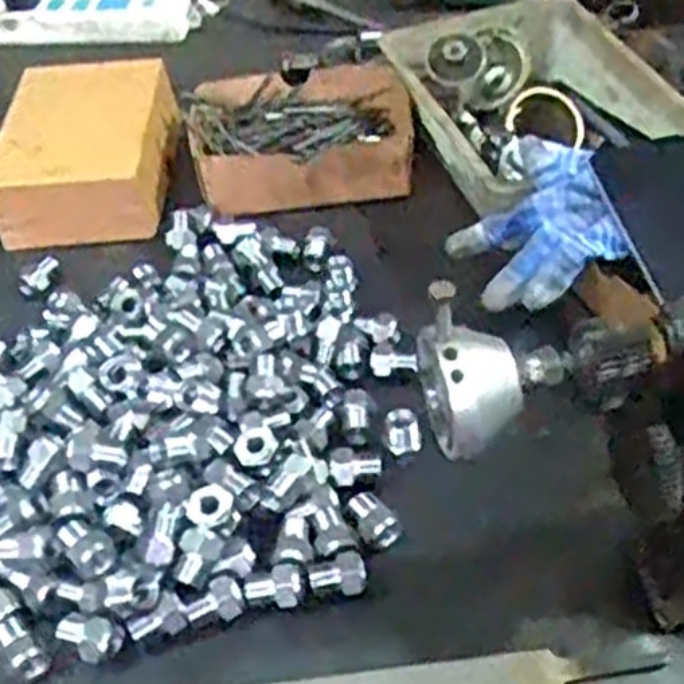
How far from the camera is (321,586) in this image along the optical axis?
491mm

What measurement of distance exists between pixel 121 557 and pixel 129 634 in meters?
0.044

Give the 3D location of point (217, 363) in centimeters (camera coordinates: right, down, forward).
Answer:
(-7.4, 1.3, 58.1)

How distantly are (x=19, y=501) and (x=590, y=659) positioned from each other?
310 millimetres

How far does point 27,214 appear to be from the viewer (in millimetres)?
745

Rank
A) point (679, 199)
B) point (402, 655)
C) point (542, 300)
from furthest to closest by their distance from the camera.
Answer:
point (679, 199) → point (542, 300) → point (402, 655)

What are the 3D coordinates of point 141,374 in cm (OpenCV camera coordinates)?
(-11.4, 1.9, 55.7)

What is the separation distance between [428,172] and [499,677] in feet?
1.428

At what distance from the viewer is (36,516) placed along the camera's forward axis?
0.521 m

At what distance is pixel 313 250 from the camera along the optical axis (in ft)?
2.344

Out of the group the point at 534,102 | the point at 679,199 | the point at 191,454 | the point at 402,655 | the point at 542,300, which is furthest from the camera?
the point at 534,102

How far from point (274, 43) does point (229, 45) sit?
0.156 ft

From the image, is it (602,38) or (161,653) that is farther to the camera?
(602,38)

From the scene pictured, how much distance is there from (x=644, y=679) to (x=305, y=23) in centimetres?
76.1

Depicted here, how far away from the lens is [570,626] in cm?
47.3

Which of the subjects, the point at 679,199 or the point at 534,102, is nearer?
the point at 679,199

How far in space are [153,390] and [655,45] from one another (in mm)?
571

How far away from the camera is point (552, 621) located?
1.557 ft

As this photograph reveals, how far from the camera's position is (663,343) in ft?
1.268

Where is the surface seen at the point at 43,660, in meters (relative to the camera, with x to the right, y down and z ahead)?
(-0.147, 0.157, 0.475)

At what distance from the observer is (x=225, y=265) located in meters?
0.697

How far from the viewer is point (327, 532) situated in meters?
0.515

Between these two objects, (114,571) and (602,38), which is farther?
(602,38)
